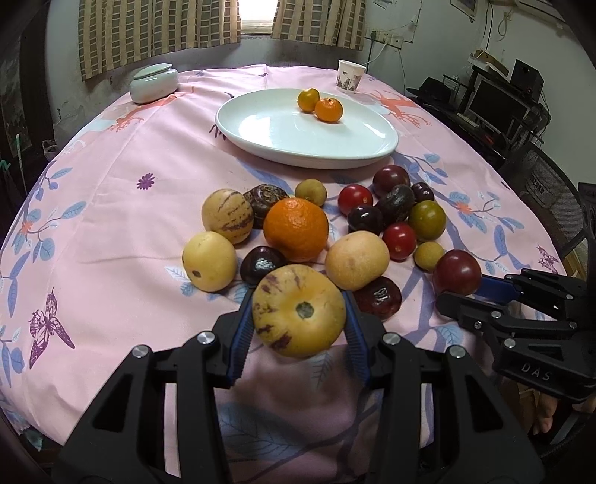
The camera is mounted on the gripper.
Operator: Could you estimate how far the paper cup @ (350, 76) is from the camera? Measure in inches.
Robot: 18.0 inches
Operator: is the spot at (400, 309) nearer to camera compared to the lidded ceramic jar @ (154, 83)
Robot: yes
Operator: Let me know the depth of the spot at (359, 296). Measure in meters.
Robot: 0.140 meters
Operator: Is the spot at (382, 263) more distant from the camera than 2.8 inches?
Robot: yes
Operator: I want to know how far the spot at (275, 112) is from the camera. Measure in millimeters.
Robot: 338 millimeters
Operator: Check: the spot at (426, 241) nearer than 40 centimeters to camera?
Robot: yes
